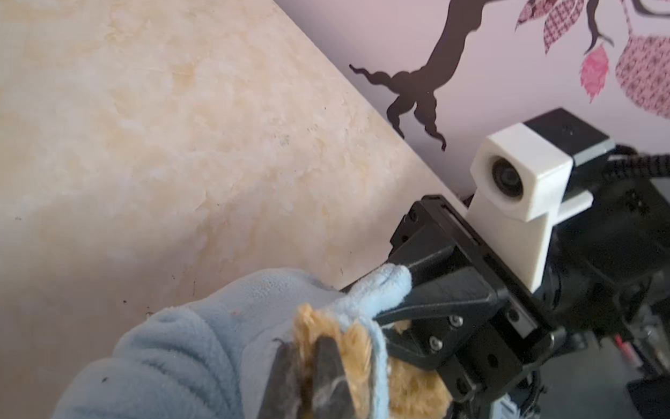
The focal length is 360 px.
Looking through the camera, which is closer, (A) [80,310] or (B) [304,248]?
(A) [80,310]

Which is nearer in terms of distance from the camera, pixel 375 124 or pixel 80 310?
pixel 80 310

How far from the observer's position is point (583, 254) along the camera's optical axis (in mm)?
242

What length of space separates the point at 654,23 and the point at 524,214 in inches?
22.42

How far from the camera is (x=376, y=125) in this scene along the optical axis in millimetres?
656

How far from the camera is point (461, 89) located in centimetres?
67.4

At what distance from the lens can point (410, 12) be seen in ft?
2.112

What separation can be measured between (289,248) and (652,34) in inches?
23.12

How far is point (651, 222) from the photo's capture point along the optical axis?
0.708 ft

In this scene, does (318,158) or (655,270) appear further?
(318,158)

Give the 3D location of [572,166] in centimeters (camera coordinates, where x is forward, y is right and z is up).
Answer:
(15.9, 9.7, 1.8)

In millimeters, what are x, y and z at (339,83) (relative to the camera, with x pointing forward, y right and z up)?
(659, 7, 225)

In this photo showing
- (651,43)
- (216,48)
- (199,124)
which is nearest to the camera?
(199,124)

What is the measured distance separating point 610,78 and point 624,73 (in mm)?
17

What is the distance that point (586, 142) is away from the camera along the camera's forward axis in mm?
162

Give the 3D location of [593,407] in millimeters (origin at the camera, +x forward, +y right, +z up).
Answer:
(586, 359, -254)

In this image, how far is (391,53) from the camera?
69.4 centimetres

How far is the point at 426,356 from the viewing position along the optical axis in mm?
219

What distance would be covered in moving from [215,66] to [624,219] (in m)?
0.461

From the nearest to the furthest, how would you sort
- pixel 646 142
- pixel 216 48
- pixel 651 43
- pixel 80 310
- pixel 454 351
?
pixel 454 351, pixel 80 310, pixel 216 48, pixel 651 43, pixel 646 142

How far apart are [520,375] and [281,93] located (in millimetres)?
450

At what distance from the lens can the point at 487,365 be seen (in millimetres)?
216

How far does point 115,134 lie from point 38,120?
0.209ft
